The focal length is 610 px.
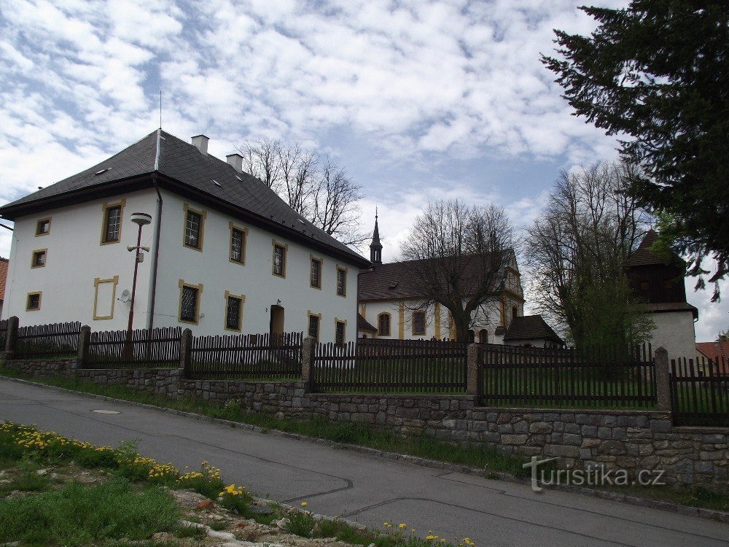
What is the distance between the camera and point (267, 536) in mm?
5664

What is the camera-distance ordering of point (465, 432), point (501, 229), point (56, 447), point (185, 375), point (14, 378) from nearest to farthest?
point (56, 447) < point (465, 432) < point (185, 375) < point (14, 378) < point (501, 229)

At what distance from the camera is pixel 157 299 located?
22047 mm

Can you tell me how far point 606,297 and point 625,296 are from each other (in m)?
2.56

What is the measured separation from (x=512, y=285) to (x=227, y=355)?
43.5 meters

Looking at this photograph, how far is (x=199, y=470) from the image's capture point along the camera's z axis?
8.48 metres

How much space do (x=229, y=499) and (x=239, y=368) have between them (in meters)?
8.70

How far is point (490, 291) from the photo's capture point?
44438mm

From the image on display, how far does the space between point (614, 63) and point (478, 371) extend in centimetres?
609

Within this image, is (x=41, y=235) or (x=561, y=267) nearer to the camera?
(x=41, y=235)

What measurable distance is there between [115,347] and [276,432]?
763 centimetres

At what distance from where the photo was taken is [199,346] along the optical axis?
633 inches

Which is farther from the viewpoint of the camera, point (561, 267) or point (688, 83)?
point (561, 267)

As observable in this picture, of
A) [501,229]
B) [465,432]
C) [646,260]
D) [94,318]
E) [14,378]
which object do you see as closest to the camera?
[465,432]

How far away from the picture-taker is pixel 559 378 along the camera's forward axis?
37.8 feet

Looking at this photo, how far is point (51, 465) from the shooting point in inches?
296

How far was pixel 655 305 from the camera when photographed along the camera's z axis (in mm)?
33906

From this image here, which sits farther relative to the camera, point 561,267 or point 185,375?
point 561,267

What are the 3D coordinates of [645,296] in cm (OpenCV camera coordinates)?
(1578, 129, 3406)

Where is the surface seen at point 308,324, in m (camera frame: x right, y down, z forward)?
(-2.83, 2.60, 30.73)

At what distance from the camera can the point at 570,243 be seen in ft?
130

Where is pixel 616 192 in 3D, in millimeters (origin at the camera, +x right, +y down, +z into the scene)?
(4560, -1472, 10984)

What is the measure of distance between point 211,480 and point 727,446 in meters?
8.13
